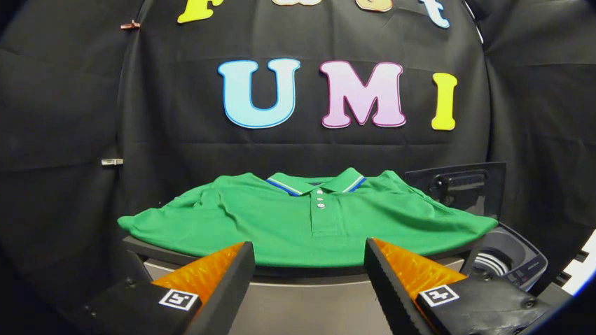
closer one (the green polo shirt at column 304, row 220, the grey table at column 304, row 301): the grey table
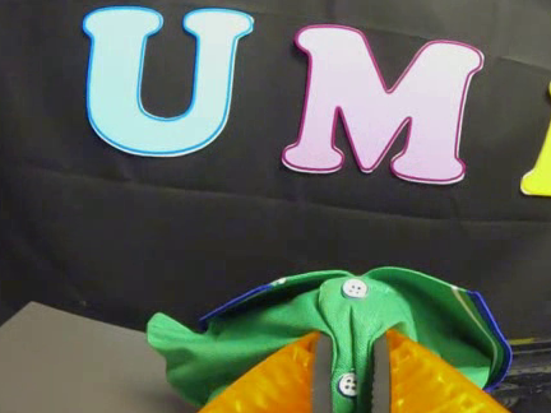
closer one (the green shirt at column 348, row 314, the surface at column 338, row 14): the green shirt at column 348, row 314
